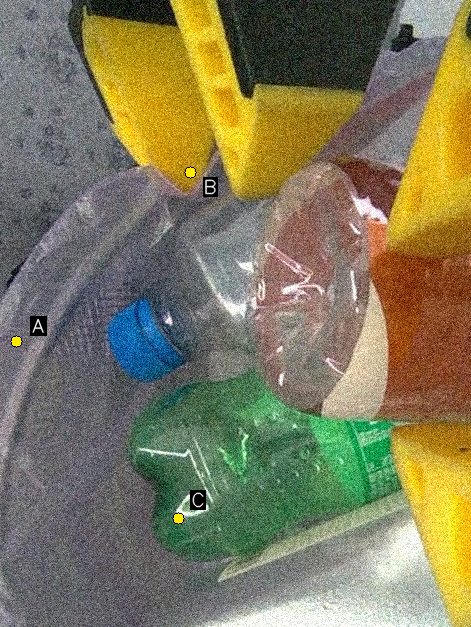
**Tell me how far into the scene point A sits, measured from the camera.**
16.8 cm

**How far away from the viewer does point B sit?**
20.0 cm

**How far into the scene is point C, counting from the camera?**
17.6 cm

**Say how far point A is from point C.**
8.1 cm

